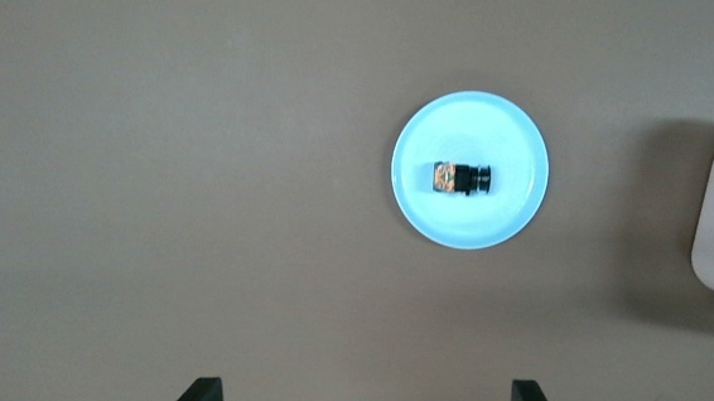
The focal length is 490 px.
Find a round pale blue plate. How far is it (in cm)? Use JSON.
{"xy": [467, 127], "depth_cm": 59.1}
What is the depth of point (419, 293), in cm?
61.6
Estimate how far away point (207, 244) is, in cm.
61.4
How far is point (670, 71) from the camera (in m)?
0.583
